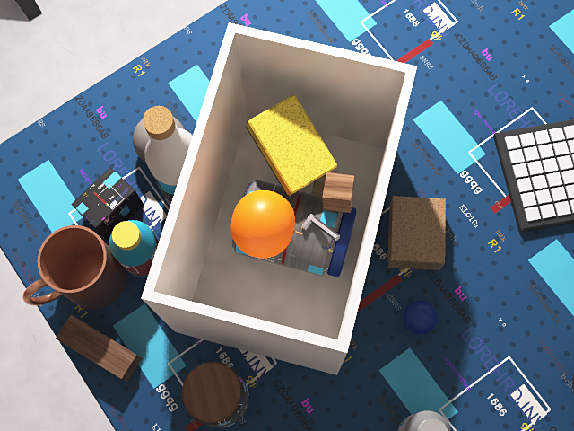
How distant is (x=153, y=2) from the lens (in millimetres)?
2119

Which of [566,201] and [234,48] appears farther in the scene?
[566,201]

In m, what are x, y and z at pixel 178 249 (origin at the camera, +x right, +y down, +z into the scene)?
(-0.111, 0.035, 0.843)

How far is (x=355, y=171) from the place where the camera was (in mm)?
1036

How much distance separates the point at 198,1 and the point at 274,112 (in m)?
1.320

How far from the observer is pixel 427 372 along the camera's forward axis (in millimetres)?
968

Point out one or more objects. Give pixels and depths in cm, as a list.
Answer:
- jar (215, 394): 85.7 cm
- mug (76, 268): 100.6 cm

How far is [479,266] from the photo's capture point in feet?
3.291

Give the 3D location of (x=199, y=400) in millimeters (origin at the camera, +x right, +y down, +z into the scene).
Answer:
(-91, 192, 855)

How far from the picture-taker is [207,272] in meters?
1.003

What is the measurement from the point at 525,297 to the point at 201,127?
0.450 m

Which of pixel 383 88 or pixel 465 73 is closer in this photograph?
pixel 383 88

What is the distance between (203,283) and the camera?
99.9 centimetres

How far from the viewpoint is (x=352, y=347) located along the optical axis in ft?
3.208

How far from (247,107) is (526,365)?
1.513ft

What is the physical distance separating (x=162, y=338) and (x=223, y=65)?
1.126 feet

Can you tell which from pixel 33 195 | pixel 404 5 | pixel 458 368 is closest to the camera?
pixel 458 368

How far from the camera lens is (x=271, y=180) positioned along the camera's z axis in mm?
1035
